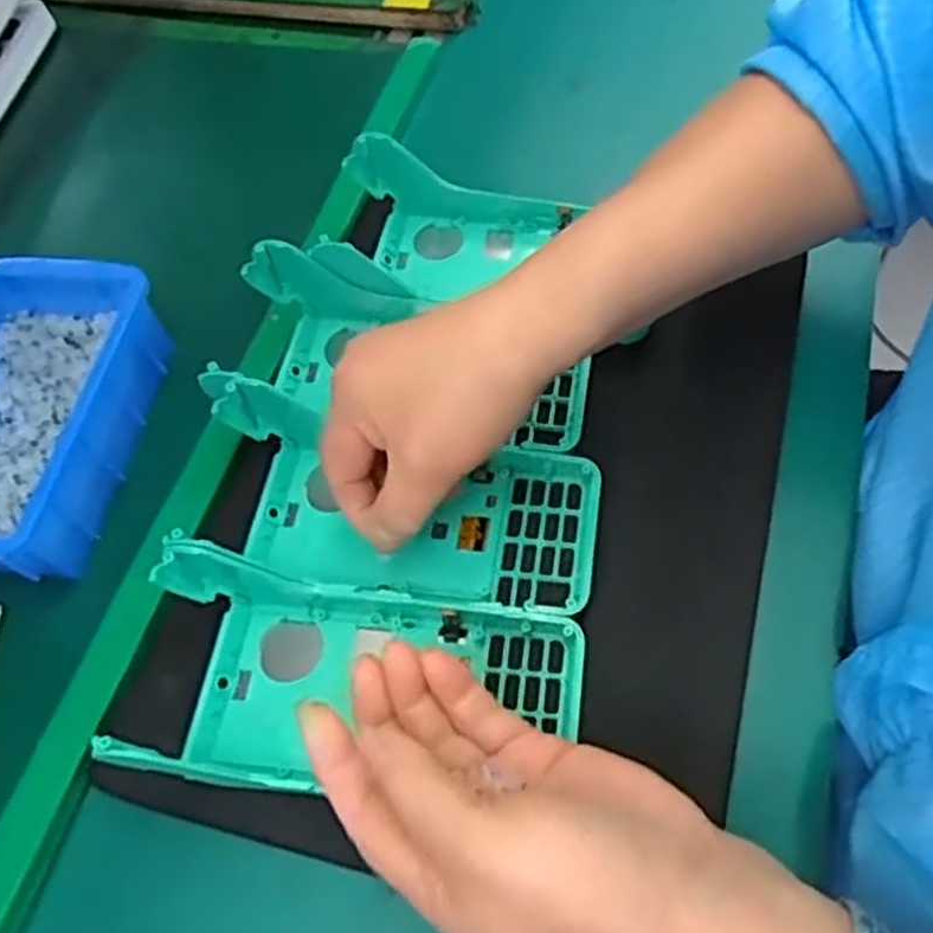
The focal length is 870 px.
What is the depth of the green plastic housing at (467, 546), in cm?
38.1
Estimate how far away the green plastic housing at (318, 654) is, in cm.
33.4
